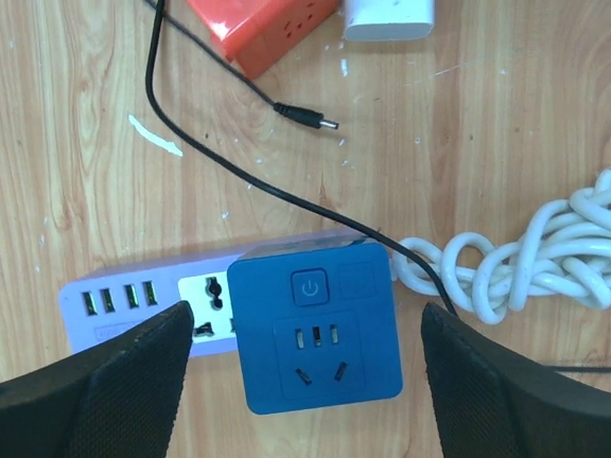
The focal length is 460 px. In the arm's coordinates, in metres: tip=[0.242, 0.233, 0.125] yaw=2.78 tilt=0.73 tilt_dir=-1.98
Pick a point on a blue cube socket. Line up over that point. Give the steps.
Blue cube socket: at (308, 285)
Spot straight below the gripper: (306, 300)
Error right in the image ≈ 0.001 m
Error up in the image ≈ 0.006 m
Image right, in the arm's axes = (cos(yaw), sin(yaw)) = (cos(2.78), sin(2.78)) = (-0.935, 0.354)
Image up, in the arm's axes = (-sin(yaw), cos(yaw)) = (-0.354, -0.935)
Move = error right · image right + error up · image up = 0.001 · (-0.935, 0.354) + 0.006 · (-0.354, -0.935) = (-0.003, -0.005) m
Goal = tip + move = (0.242, 0.233) + (-0.003, -0.005) = (0.239, 0.228) m
Length of the move = √((-0.003)² + (-0.005)²) = 0.006 m
Lined up before moving (within 0.02 m)? 0.006 < 0.02, so yes
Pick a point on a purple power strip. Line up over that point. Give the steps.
Purple power strip: at (99, 310)
Spot straight below the gripper: (306, 300)
Error right in the image ≈ -0.103 m
Error up in the image ≈ -0.021 m
Image right, in the arm's axes = (cos(yaw), sin(yaw)) = (cos(2.78), sin(2.78)) = (-0.935, 0.354)
Image up, in the arm's axes = (-sin(yaw), cos(yaw)) = (-0.354, -0.935)
Move = error right · image right + error up · image up = -0.103 · (-0.935, 0.354) + (-0.021) · (-0.354, -0.935) = (0.104, -0.017) m
Goal = tip + move = (0.242, 0.233) + (0.104, -0.017) = (0.346, 0.216) m
Length of the move = √(0.104² + (-0.017)²) = 0.105 m
Lined up before moving (within 0.02 m)? 0.105 ≥ 0.02, so no
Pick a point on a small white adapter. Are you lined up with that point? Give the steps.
Small white adapter: at (380, 20)
Spot straight below the gripper: (306, 300)
Error right in the image ≈ 0.034 m
Error up in the image ≈ 0.117 m
Image right, in the arm's axes = (cos(yaw), sin(yaw)) = (cos(2.78), sin(2.78)) = (-0.935, 0.354)
Image up, in the arm's axes = (-sin(yaw), cos(yaw)) = (-0.354, -0.935)
Move = error right · image right + error up · image up = 0.034 · (-0.935, 0.354) + 0.117 · (-0.354, -0.935) = (-0.073, -0.097) m
Goal = tip + move = (0.242, 0.233) + (-0.073, -0.097) = (0.169, 0.136) m
Length of the move = √((-0.073)² + (-0.097)²) = 0.121 m
Lined up (within 0.02 m)? 0.121 ≥ 0.02, so no
